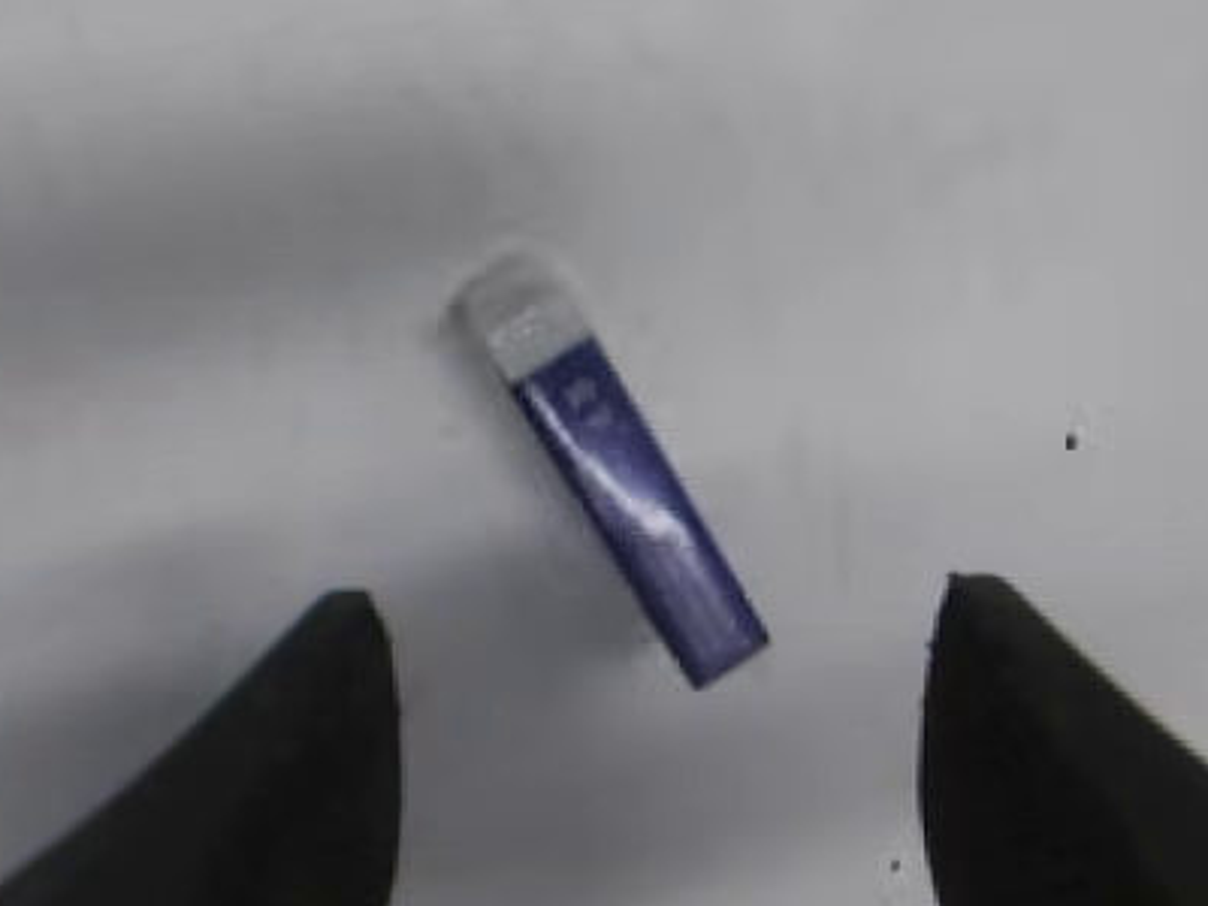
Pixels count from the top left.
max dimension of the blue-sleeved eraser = 2.1 in
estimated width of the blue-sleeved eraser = 0.5 in
